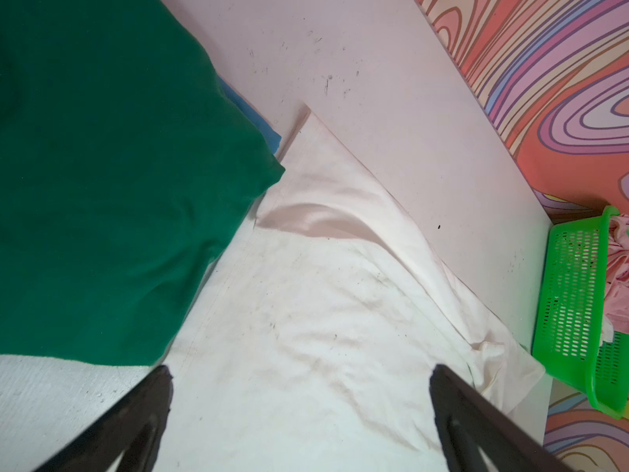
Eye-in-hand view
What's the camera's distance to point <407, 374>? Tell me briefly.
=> 36.3 centimeters.
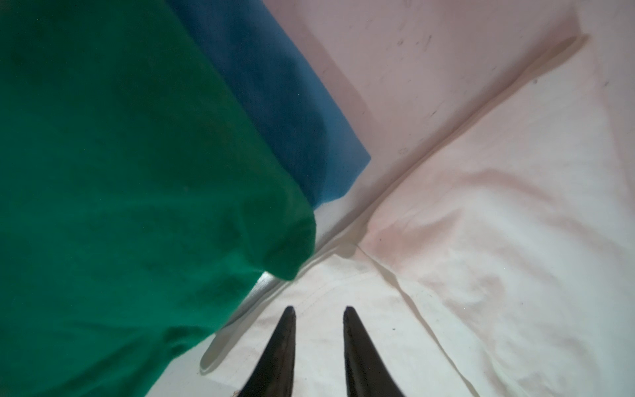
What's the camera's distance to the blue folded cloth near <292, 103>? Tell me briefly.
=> 8.6 centimeters.
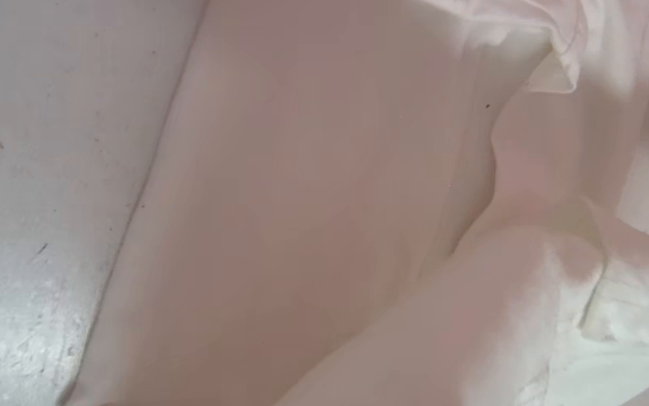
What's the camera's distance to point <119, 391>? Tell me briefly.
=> 20.9 centimeters.
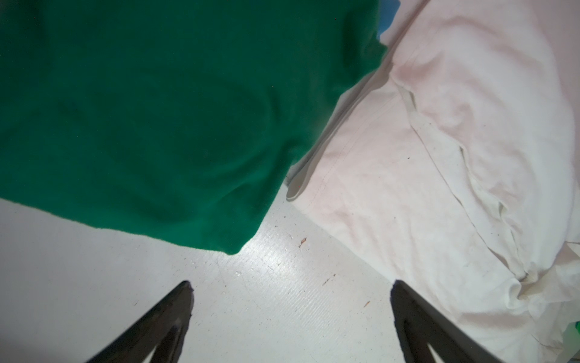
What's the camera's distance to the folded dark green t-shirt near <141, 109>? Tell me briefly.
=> 9.4 centimeters.
